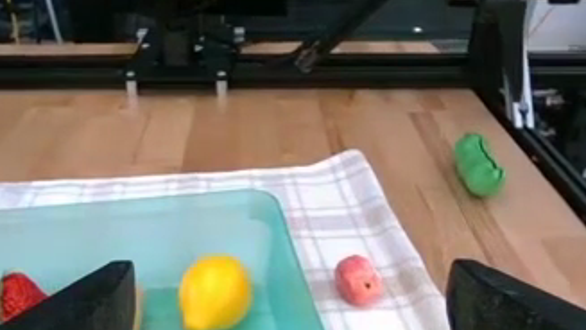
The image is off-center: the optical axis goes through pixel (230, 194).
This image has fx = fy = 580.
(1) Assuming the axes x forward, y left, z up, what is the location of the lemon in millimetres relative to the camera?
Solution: (332, 11, -58)
